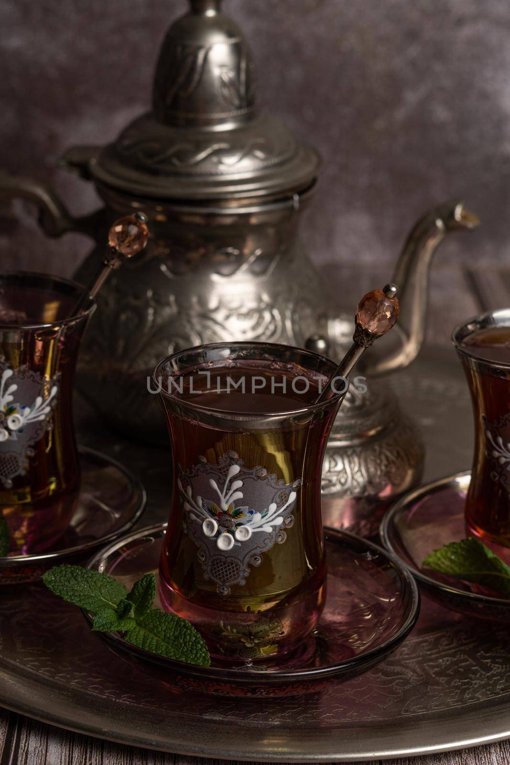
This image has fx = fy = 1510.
[request] Please estimate the real-world length of the mint sprig near x=128, y=612, taking its longest visible dimension. Measure in mm. A rough figure will do. Digits only.
[reply] 60
[request] Who's farther from the camera here, the tulip-shaped tea glass near x=247, y=492 or the teapot spout?
[reply] teapot spout
[request] how long is the tulip-shaped tea glass near x=247, y=492
Measure in mm. A rough figure will do. Digits only.
[reply] 103
